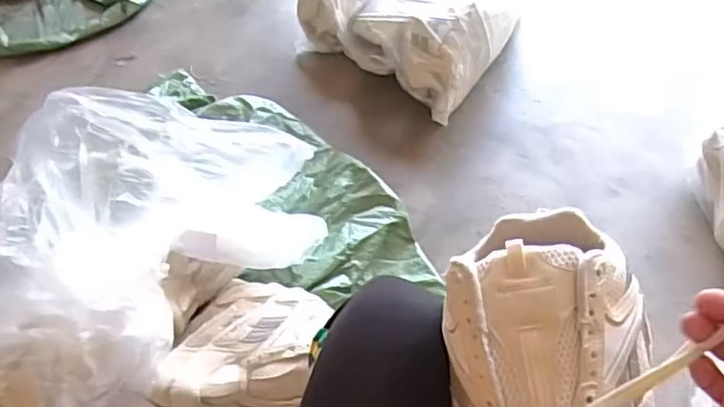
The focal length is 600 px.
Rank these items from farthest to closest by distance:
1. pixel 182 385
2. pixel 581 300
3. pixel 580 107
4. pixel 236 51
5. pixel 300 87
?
pixel 236 51 > pixel 300 87 > pixel 580 107 > pixel 182 385 > pixel 581 300

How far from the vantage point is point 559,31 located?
133.2cm

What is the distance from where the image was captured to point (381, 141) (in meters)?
1.163

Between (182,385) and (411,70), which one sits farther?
(411,70)

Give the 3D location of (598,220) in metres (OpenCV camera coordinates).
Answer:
(0.404, 0.029, 1.001)

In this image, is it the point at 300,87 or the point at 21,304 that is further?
the point at 300,87

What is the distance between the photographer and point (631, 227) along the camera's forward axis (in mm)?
986

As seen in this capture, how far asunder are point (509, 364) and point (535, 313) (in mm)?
34

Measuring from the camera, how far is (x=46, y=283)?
0.793 metres

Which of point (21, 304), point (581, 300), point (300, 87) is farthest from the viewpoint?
point (300, 87)

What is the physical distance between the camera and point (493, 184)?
104.2cm

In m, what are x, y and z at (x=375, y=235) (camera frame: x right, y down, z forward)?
(0.023, 0.051, 0.968)

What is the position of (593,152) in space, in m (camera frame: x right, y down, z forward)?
(0.423, -0.093, 1.068)

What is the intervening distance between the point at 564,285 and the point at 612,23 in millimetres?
1181

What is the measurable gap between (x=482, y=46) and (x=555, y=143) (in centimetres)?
22.9

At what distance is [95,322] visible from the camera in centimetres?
72.5

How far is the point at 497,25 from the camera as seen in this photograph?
3.681ft

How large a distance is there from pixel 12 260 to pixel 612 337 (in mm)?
764

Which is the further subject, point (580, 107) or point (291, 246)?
point (580, 107)

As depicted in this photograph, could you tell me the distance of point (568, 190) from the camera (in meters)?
1.028

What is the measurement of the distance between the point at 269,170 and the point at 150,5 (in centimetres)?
95.4

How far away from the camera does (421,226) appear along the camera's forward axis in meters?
1.010

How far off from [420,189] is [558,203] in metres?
0.241
